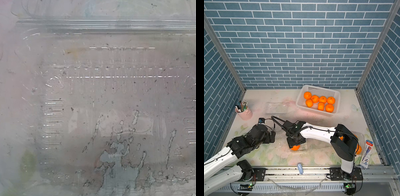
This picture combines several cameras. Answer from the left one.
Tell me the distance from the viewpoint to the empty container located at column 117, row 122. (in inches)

9.6in

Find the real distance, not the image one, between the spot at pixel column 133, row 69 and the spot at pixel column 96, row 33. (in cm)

6.3cm

